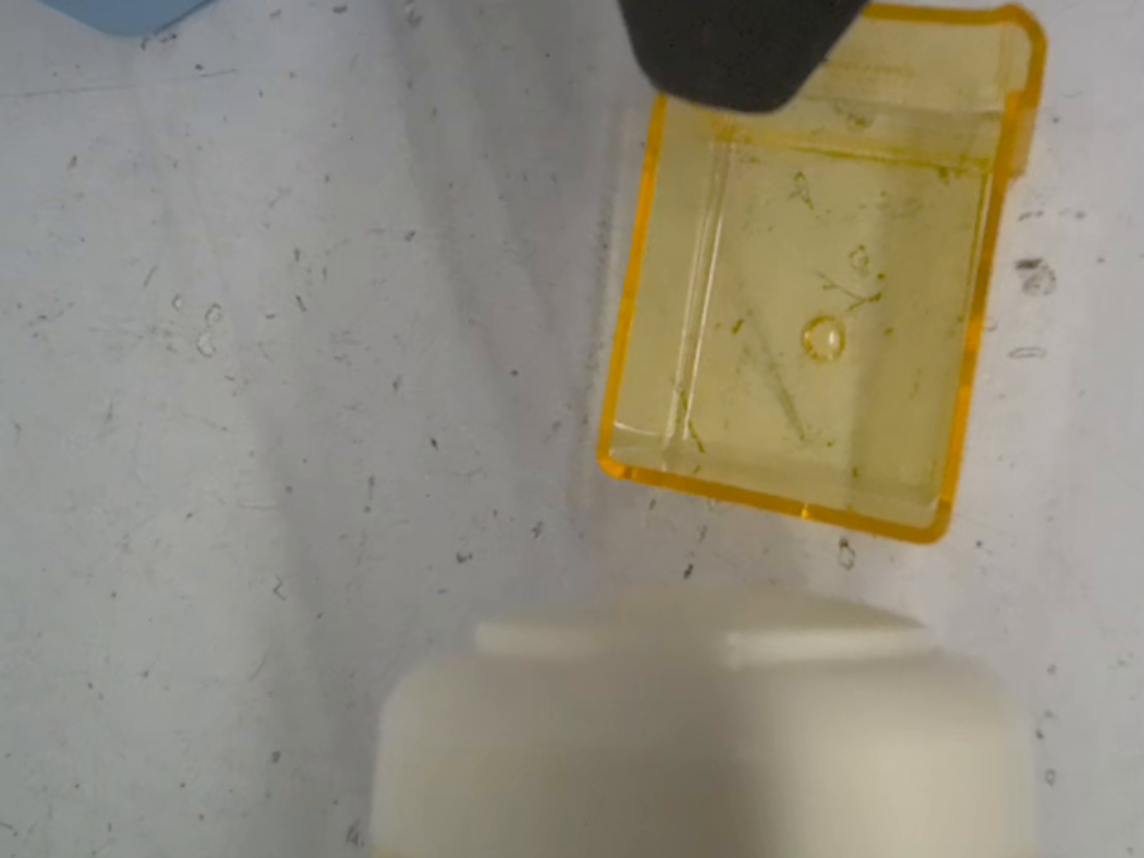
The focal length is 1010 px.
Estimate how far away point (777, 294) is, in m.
0.15
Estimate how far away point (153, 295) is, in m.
0.18
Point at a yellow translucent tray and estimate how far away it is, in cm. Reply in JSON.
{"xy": [800, 324], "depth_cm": 14.7}
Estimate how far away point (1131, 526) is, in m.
0.13
